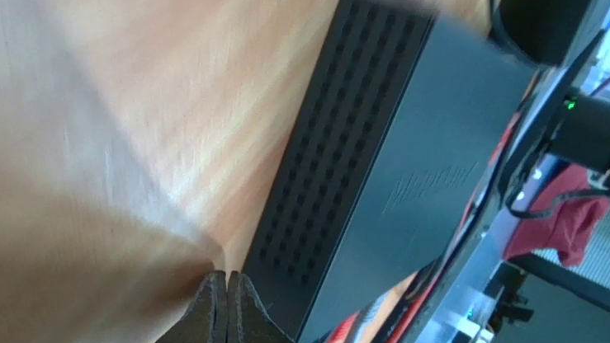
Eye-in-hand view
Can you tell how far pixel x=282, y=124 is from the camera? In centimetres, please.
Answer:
14.5
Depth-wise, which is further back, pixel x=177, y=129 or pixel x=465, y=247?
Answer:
pixel x=465, y=247
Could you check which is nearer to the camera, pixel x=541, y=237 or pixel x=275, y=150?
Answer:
pixel x=275, y=150
